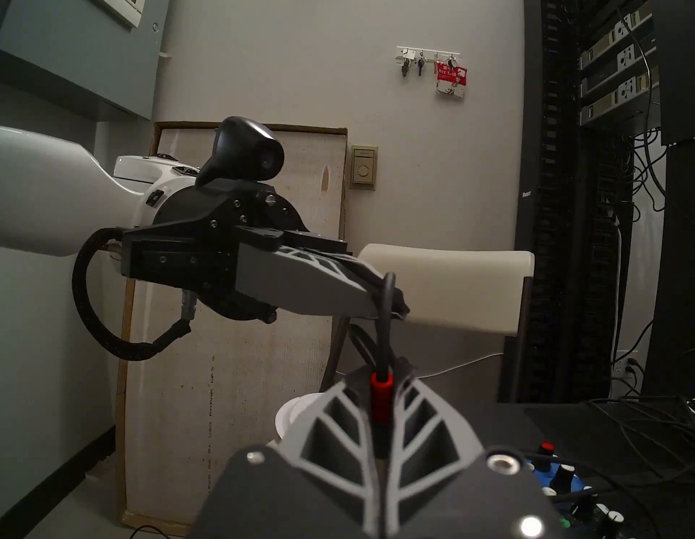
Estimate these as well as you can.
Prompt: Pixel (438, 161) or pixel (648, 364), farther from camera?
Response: Pixel (438, 161).

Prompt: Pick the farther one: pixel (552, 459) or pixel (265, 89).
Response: Pixel (265, 89).

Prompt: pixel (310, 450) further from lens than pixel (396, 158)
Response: No.

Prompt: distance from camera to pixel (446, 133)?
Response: 1152 millimetres.

